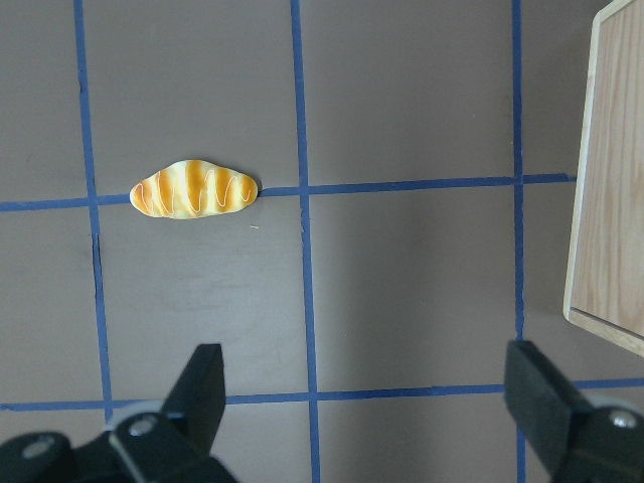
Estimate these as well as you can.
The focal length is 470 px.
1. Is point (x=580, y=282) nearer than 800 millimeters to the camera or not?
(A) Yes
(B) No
(A)
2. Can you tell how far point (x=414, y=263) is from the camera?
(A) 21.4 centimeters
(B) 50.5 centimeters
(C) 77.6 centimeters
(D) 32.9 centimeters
(B)
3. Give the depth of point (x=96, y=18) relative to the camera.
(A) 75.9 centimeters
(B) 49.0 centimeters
(B)
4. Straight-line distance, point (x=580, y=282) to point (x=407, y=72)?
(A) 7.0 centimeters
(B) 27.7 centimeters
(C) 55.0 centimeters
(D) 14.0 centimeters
(B)
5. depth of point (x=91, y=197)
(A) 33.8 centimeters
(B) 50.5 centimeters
(B)
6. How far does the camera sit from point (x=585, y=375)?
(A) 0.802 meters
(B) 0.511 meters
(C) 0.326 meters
(B)
